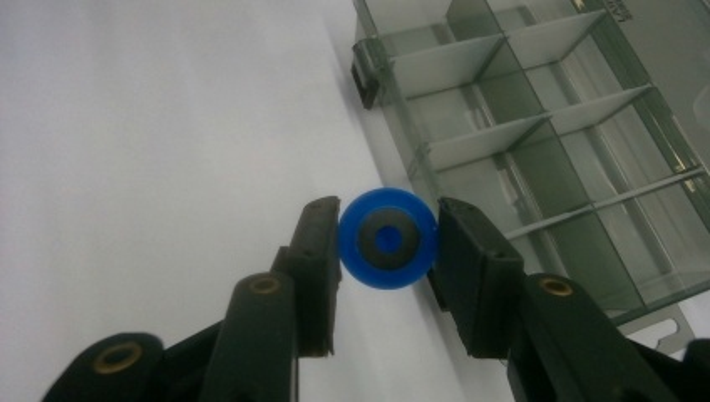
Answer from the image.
Point to the box.
<545, 143>

